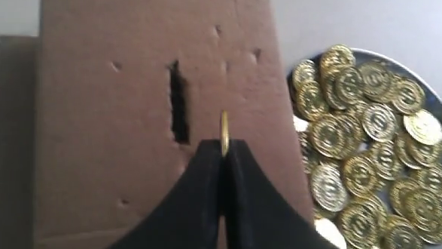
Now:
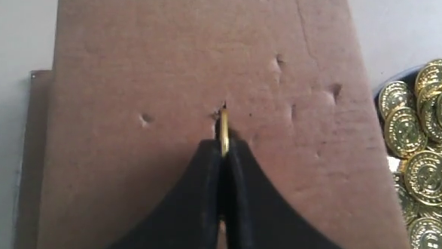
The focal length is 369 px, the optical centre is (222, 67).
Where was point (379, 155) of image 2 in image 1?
[284, 99]
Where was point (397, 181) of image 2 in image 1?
[305, 138]
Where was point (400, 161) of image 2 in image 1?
[308, 123]
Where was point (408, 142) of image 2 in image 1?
[314, 108]
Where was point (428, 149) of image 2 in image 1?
[329, 114]
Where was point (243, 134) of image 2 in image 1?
[191, 81]
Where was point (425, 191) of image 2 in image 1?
[325, 145]
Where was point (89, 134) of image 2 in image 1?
[69, 74]
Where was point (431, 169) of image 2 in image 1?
[330, 129]
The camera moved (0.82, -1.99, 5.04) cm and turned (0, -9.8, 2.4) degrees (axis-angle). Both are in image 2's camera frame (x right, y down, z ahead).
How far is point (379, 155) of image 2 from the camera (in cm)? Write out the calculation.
In image 1: (284, 99)
Lens distortion: small
Corrected for the turn = (284, 99) rotated by (0, 9.8, -2.4) degrees = (353, 96)
Shift in y = 96 − 155 = -59 px
Pixels from centre = 96 − 67 = 29 px
Depth = (focal length × move down − pixels from centre × move ahead) ÷ shift = (369 × (-1.99) − 29 × 5.04) ÷ (-59) = (-734.31 − 146.16) ÷ (-59) = -880.47 ÷ (-59) = 14.9 cm
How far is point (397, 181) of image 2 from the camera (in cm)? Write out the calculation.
In image 1: (305, 138)
Lens distortion: small
Corrected for the turn = (305, 138) rotated by (0, 9.8, -2.4) degrees = (378, 137)
Shift in y = 137 − 181 = -44 px
Pixels from centre = 137 − 67 = 70 px
Depth = (focal length × move down − pixels from centre × move ahead) ÷ shift = (369 × (-1.99) − 70 × 5.04) ÷ (-44) = (-734.31 − 352.8) ÷ (-44) = -1087.11 ÷ (-44) = 24.7 cm
